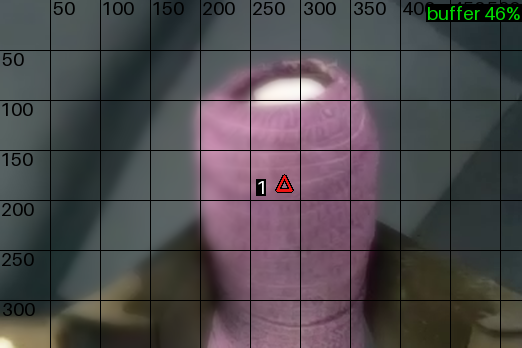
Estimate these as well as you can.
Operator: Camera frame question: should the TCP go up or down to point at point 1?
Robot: Up.
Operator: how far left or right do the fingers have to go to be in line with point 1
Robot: 0.004 m to the left.
